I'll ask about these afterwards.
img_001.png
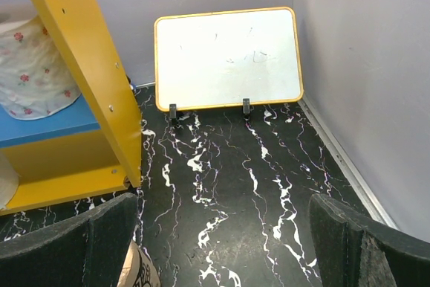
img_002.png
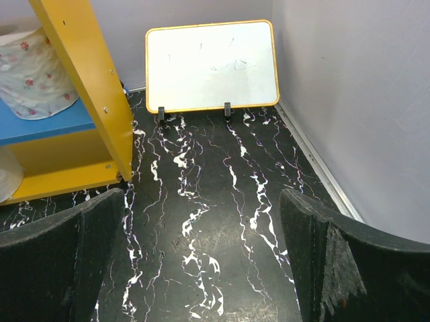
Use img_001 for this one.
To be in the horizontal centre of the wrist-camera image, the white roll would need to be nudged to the right.
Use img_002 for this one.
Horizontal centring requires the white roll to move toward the right.
